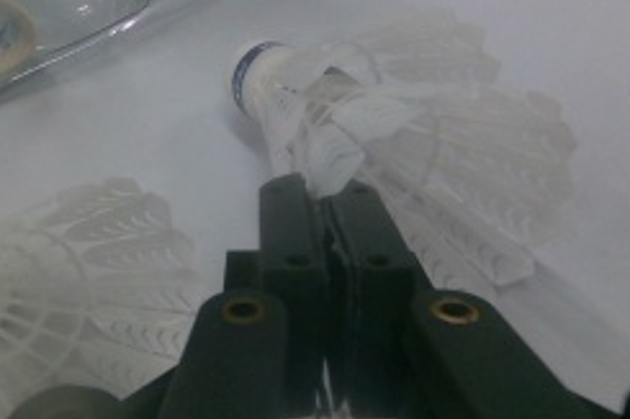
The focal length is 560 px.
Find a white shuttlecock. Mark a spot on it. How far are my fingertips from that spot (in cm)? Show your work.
Where the fingertips would meet: pixel (308, 219), depth ≈ 11.2 cm
White shuttlecock: pixel (371, 134), depth ≈ 12.9 cm
Ahead = object depth − fingertip depth = 12.9 − 11.2 = 1.7 cm
Right of the fingertips ≈ 1.6 cm
Down from the fingertips ≈ -1.8 cm
Straight-line distance = √(ahead² + right² + down²) = √(1.7² + 1.6² + (-1.8)²) = 2.9 cm
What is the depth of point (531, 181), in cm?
12.8
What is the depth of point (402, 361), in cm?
7.7
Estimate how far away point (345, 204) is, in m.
0.097
